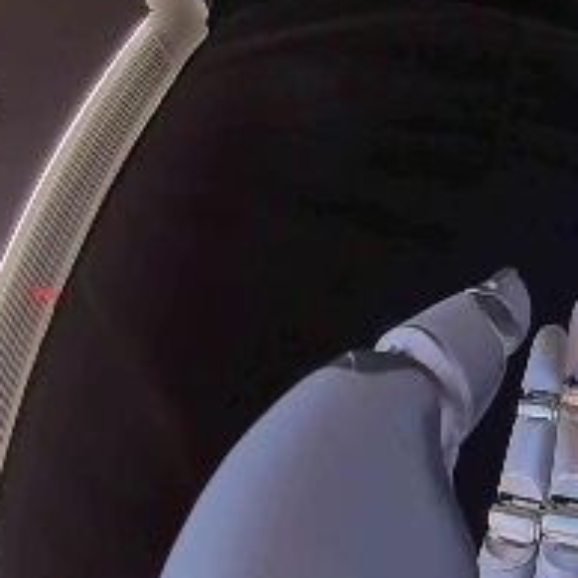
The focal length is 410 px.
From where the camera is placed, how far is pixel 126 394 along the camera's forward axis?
0.962 meters

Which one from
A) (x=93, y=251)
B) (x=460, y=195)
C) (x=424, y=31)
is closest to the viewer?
(x=460, y=195)

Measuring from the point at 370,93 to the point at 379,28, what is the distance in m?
0.243

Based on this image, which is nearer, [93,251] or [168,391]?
[168,391]

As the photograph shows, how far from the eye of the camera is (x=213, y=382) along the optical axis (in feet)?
2.730

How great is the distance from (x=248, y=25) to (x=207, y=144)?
506 mm

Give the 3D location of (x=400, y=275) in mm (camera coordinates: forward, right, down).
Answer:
(719, 196, -22)

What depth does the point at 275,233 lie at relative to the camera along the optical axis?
2.991ft

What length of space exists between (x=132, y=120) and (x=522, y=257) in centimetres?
140.5

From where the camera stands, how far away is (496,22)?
0.914 m

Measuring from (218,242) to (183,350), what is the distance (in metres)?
0.214

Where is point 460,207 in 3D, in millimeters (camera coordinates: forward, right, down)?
(723, 307, -134)

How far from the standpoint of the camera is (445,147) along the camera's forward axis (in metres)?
0.801

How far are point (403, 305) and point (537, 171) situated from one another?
34.1 cm

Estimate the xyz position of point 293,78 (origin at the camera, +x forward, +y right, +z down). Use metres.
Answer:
(1.153, -0.012, -0.472)

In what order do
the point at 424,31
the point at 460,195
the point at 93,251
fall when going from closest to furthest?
1. the point at 460,195
2. the point at 424,31
3. the point at 93,251

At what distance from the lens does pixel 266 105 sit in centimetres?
115.2

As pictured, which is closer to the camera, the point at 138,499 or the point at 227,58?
the point at 138,499

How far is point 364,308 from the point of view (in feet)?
2.383

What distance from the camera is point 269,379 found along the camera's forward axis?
2.507ft

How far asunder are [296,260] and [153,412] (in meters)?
0.404

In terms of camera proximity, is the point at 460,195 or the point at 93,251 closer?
the point at 460,195

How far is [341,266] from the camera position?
790 mm
